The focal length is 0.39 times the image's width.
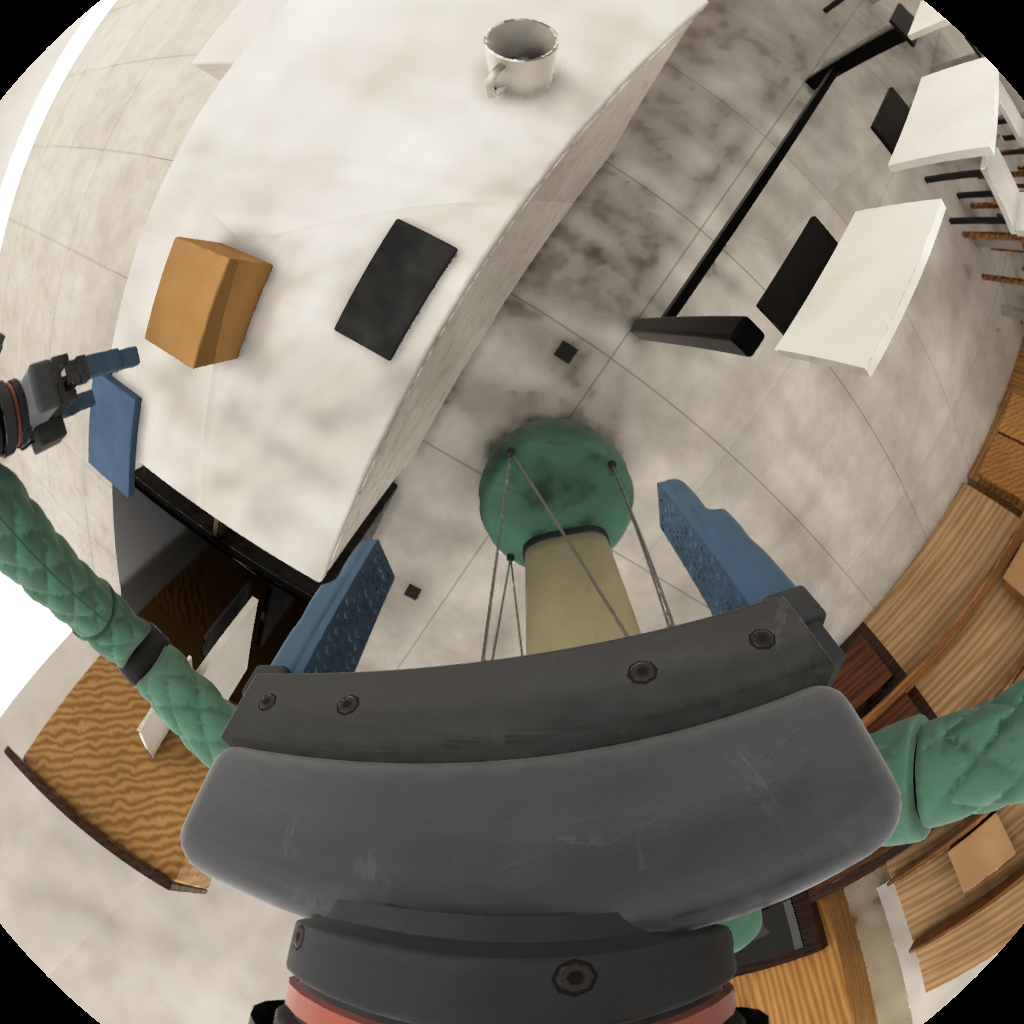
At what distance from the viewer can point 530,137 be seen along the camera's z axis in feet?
1.177

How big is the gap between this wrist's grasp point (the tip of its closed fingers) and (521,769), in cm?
11.1

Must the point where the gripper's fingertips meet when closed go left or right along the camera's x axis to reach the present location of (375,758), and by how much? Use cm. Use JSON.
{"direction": "left", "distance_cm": 2.3}

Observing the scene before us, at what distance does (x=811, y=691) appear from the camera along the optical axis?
0.041m

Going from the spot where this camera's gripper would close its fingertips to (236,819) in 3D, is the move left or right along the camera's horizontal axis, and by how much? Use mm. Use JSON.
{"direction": "left", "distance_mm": 45}

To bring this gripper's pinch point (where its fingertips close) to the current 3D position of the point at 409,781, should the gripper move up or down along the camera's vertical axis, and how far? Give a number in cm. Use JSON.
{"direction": "down", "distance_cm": 2.9}

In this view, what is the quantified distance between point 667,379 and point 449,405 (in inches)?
30.38

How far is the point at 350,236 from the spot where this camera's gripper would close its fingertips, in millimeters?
522

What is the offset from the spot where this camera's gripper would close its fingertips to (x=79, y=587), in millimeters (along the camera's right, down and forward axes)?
(-513, 81, 106)

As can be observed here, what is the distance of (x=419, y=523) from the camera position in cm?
153.3

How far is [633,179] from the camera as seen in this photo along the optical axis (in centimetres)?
95.3

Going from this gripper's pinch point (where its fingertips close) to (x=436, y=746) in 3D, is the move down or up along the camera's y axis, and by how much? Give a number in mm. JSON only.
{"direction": "down", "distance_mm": 26}

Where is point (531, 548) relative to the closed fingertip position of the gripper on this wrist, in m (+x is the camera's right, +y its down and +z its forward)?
(0.060, 0.108, 1.106)

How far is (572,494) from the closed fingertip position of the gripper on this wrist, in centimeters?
109.6

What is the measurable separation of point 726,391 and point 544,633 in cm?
109.3

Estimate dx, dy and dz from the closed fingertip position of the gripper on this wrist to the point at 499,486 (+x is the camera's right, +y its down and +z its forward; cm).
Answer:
(-4.1, -8.7, 107.2)

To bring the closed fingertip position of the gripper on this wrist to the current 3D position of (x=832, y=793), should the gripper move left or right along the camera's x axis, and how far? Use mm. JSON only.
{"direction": "right", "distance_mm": 35}

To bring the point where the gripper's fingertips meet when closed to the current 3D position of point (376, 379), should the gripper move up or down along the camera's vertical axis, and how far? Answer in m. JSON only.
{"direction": "up", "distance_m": 0.195}

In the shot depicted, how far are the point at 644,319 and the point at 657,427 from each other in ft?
1.330

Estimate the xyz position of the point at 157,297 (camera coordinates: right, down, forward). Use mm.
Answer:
(-502, -304, 340)
